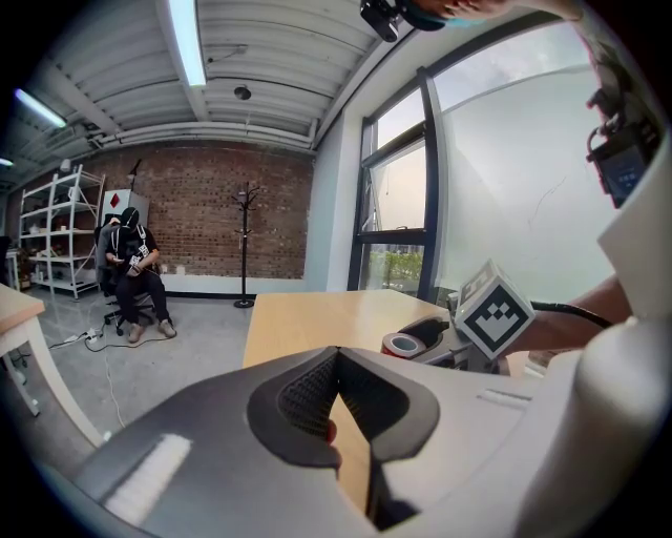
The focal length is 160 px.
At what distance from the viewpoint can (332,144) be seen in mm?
1738

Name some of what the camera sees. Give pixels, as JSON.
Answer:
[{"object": "seated person", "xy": [130, 263]}]

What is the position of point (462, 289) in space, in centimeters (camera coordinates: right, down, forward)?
(16.4, 2.7, 17.6)

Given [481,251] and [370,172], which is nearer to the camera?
[481,251]

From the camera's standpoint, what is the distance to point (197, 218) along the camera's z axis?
72.53 inches

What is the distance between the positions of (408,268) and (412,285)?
146 mm

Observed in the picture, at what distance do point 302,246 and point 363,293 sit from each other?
210.9 cm

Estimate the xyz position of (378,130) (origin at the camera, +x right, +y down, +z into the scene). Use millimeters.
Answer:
(495, -1675, 1530)

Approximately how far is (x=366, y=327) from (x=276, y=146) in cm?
296.3

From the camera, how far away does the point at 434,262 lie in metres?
0.865

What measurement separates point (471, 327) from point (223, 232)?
2728mm

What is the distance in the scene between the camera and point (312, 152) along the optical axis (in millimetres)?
2341

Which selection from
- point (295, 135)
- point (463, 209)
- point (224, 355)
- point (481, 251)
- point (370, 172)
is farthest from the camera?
point (295, 135)

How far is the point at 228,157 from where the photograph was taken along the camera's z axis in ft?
6.080

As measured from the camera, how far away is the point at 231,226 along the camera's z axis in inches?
81.99

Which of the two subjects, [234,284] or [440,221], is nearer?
[440,221]

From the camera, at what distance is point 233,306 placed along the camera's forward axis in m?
2.000

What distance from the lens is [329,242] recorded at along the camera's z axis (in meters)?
1.666
